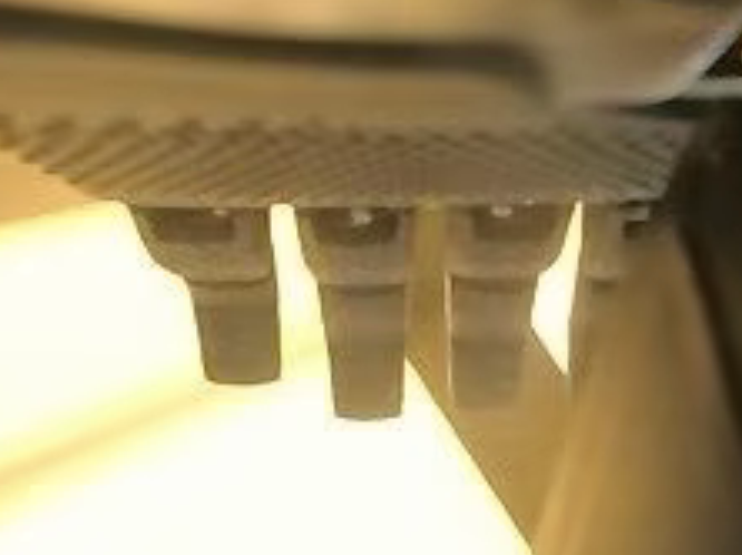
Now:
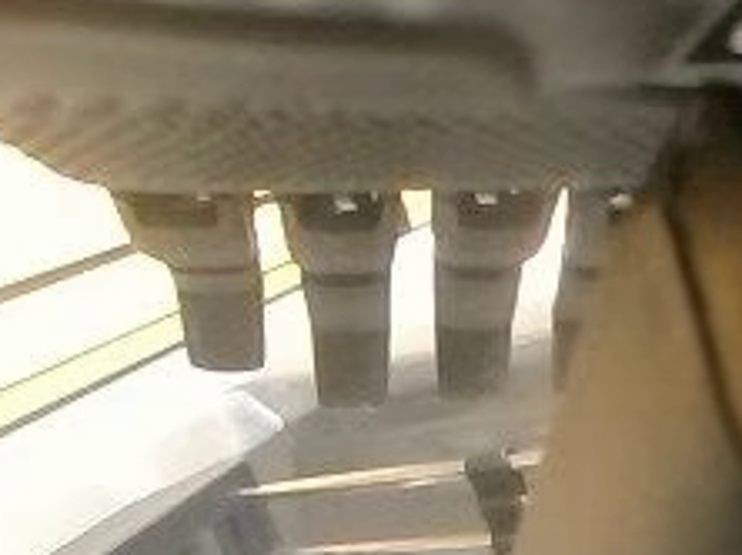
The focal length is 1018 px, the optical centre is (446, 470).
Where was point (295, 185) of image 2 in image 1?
on the gripper
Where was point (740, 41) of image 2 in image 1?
on the gripper
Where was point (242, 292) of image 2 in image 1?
moved
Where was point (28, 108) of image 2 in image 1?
on the gripper
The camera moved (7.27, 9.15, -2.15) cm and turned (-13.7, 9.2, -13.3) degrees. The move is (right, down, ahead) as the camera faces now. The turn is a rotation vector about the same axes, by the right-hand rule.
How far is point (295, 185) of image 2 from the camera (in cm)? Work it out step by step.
Match in image 1: it moves with the camera, so can't triangulate
Estimated depth ≈ 8.2 cm
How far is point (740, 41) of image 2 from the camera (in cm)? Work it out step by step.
Match in image 1: it moves with the camera, so can't triangulate
Estimated depth ≈ 5.7 cm
